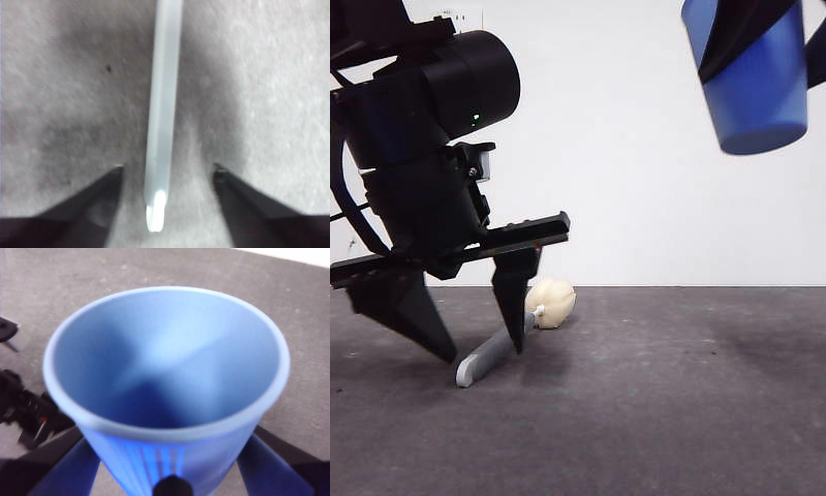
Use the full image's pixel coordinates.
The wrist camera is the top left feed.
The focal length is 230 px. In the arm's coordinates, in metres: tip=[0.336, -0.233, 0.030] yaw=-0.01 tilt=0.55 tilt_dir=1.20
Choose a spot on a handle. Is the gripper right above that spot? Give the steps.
Handle: at (162, 113)
Spot straight below the gripper: (163, 170)
Gap right in the image ≈ -0.001 m
Gap up in the image ≈ 0.036 m
Image right, in the arm's axes = (cos(yaw), sin(yaw)) = (cos(-0.01), sin(-0.01)) = (1.000, -0.010)
Image up, in the arm's axes = (-sin(yaw), cos(yaw)) = (0.010, 1.000)
Move = gap right × image right + gap up × image up = -0.001 × (1.000, -0.010) + 0.036 × (0.010, 1.000) = (-0.001, 0.036) m
New position = tip + move = (0.336, -0.233) + (-0.001, 0.036) = (0.335, -0.197) m
Length of the move = √((-0.001)² + 0.036²) = 0.036 m
Lined up (within 0.02 m)? 0.036 ≥ 0.02, so no
